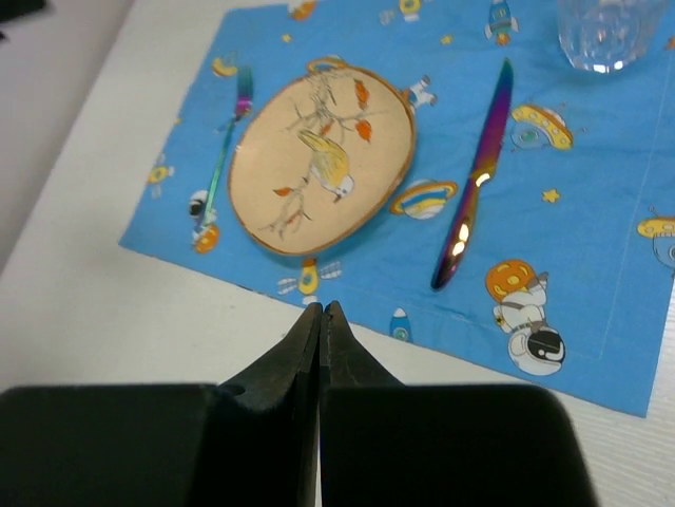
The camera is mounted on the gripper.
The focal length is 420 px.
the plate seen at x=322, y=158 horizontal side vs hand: left
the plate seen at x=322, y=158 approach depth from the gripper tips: 26 cm
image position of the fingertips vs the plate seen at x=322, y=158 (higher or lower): lower
